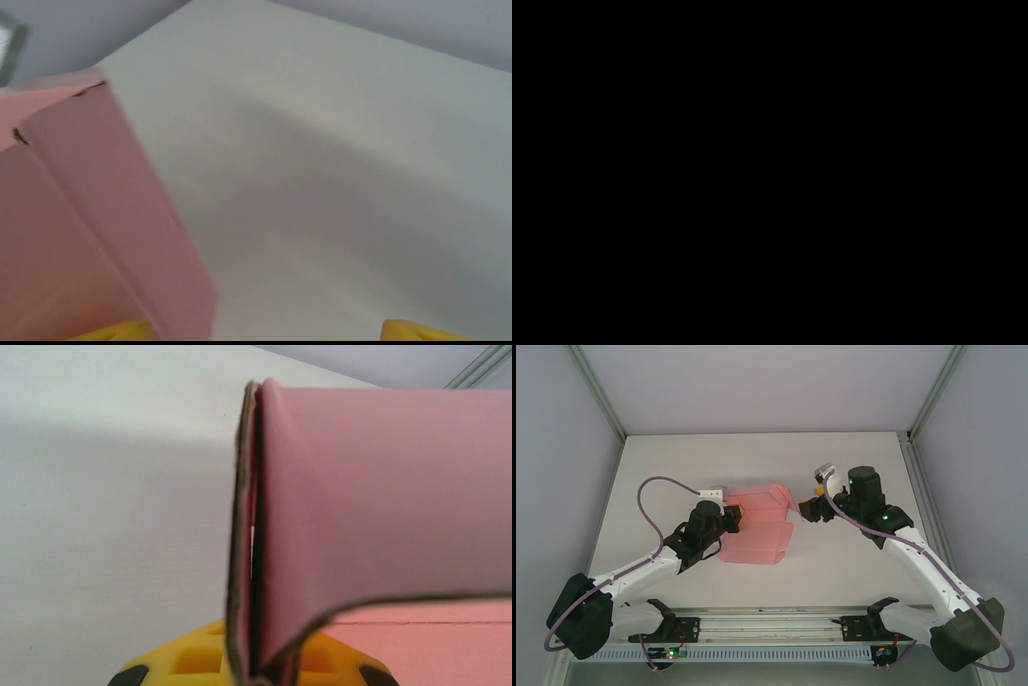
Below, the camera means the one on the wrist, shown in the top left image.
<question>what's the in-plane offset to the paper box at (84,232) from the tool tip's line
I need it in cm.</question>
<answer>Left: 4.6 centimeters and up: 3.1 centimeters</answer>
